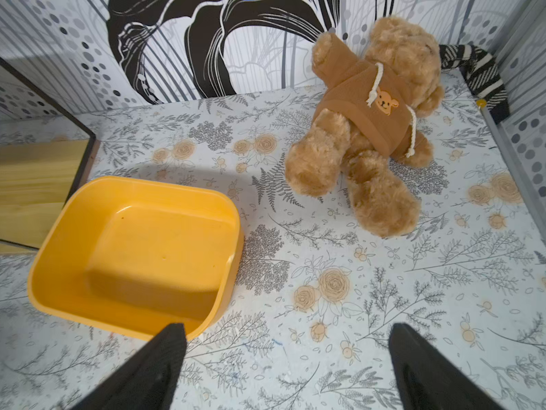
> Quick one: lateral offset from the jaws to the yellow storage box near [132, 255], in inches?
Roughly 9.0 in left for the yellow storage box near [132, 255].
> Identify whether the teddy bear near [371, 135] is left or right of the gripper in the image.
Confirmed: right.
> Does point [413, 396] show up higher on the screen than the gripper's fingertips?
No.
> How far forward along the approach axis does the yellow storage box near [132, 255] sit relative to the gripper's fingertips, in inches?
I'd say 8.1 in.
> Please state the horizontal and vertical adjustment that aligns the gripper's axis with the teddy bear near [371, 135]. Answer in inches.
The alignment correction needed for the teddy bear near [371, 135] in the tool frame is 4.0 in right and 1.3 in up.
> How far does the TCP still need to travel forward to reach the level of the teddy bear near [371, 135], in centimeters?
About 22.9 cm along the axis.
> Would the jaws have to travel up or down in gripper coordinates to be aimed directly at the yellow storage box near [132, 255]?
In the gripper's frame, pointing straight at the yellow storage box near [132, 255] requires the gripper to move down.
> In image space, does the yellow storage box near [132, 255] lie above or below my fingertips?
The yellow storage box near [132, 255] appears above the fingertips in the camera image.
